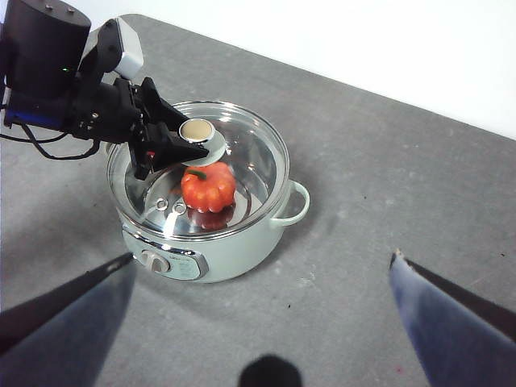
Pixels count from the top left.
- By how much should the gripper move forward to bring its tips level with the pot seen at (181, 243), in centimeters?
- The pot seen at (181, 243) is 26.1 cm ahead.
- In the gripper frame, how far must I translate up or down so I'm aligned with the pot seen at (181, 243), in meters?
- The up/down offset of the pot seen at (181, 243) from the tool axis, in the end effector's frame, is 0.139 m down.
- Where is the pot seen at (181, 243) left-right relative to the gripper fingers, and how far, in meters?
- 0.096 m to the left to line up with the pot seen at (181, 243).
